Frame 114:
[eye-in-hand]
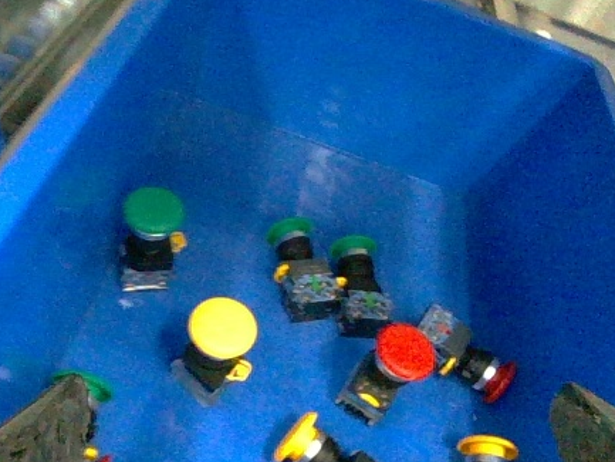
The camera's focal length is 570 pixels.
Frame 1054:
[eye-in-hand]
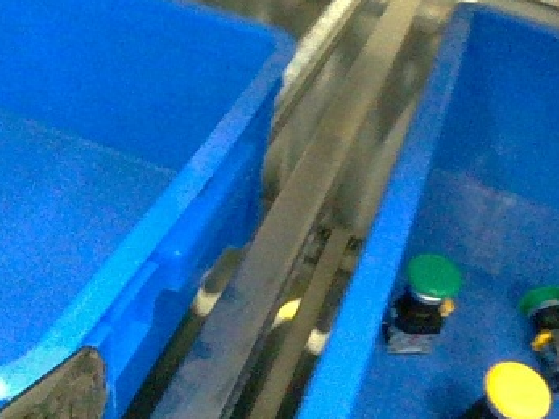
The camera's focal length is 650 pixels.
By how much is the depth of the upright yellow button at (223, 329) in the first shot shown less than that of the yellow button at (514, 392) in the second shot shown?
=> 6.3 centimeters.
